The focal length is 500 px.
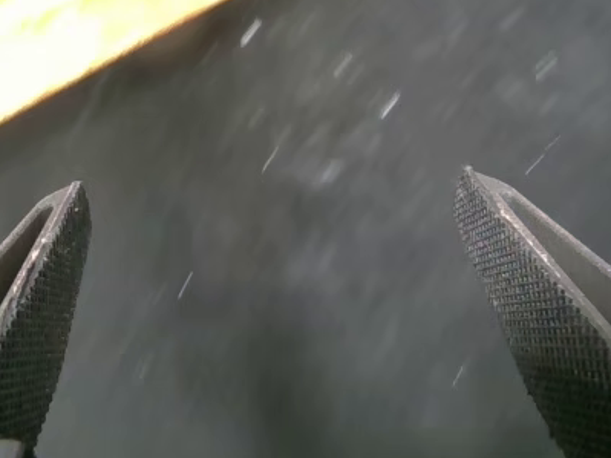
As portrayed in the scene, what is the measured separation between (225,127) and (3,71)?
0.116 meters

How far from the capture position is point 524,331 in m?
0.101

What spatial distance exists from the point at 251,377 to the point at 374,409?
62 millimetres

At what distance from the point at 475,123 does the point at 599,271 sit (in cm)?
22.0

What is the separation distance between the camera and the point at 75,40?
0.234m

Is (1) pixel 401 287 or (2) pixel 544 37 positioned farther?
(2) pixel 544 37

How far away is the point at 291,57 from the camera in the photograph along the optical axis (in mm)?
286

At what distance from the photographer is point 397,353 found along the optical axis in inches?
10.26

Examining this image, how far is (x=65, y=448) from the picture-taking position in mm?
222

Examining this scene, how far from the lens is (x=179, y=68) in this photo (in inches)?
10.74

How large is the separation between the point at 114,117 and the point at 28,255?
193 millimetres

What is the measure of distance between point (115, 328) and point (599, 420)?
20.9 centimetres

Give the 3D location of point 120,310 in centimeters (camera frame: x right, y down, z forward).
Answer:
(-9.3, 4.1, 24.0)

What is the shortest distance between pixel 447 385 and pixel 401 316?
1.56 inches

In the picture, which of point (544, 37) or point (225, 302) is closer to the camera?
point (225, 302)

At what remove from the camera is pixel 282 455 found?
240mm

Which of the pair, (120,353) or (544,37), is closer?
(120,353)

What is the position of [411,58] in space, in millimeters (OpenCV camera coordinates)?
(61, -100, 299)

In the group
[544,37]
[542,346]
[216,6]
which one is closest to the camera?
[542,346]

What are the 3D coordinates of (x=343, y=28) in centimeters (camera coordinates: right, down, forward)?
(2.2, -12.0, 29.6)

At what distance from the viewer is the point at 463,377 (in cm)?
26.4

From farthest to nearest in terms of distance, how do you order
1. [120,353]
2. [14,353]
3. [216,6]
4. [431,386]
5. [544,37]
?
[544,37] → [216,6] → [431,386] → [120,353] → [14,353]

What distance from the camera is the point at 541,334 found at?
0.096m
